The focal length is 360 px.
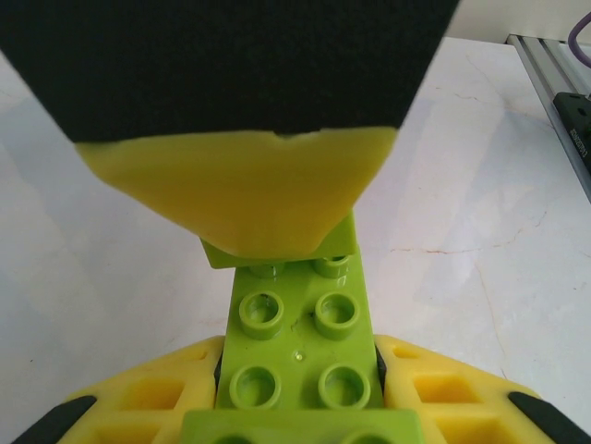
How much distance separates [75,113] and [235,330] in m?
0.053

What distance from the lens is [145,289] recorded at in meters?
0.205

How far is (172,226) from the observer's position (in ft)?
0.789

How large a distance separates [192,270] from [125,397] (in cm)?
15.8

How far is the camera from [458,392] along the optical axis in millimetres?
64

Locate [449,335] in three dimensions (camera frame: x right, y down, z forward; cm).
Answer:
(8.2, 6.1, 19.4)

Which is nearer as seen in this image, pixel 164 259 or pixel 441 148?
pixel 164 259

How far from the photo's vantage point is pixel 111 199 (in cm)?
25.6

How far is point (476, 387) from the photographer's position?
0.064 meters

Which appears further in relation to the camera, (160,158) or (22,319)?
(22,319)

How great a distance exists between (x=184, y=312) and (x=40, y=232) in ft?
0.386

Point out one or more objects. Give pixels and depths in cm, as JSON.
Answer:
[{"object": "lime green lego brick", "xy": [296, 325], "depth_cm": 7.7}]

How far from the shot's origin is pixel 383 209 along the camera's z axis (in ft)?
0.859

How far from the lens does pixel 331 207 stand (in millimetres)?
50

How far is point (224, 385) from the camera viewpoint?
0.069m

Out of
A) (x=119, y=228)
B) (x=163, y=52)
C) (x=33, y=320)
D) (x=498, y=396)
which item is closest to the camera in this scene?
(x=163, y=52)

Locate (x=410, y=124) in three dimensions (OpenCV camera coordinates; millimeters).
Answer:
(110, -93, 347)

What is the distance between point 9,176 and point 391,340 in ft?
1.006
